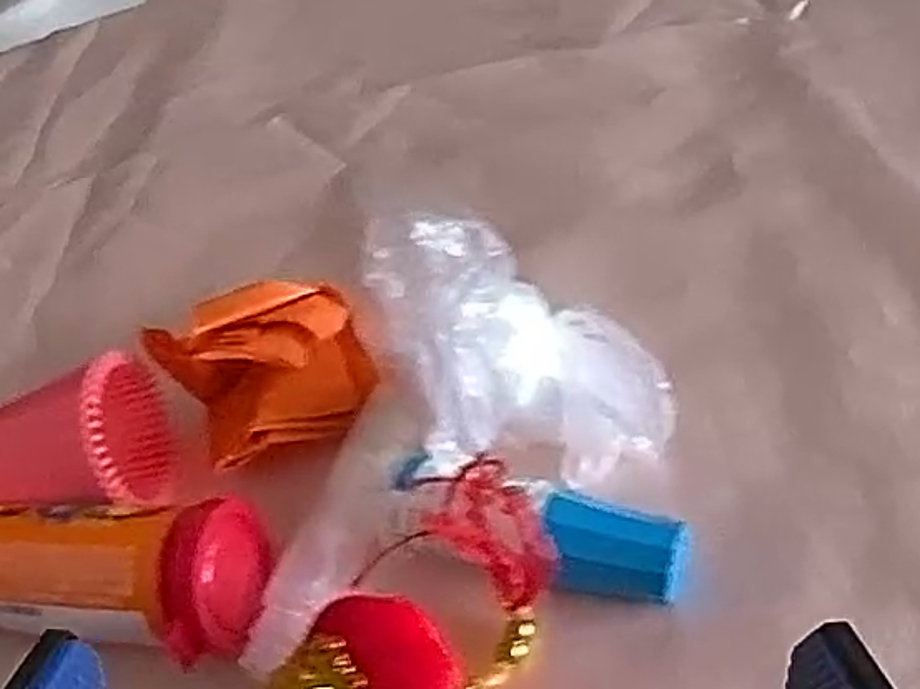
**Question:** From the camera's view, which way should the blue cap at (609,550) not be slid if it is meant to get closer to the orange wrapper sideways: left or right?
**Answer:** right

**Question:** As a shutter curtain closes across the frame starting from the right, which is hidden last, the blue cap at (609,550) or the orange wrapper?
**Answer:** the orange wrapper

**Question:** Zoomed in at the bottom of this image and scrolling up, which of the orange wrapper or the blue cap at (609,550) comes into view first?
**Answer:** the blue cap

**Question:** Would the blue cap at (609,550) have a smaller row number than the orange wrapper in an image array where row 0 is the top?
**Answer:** no

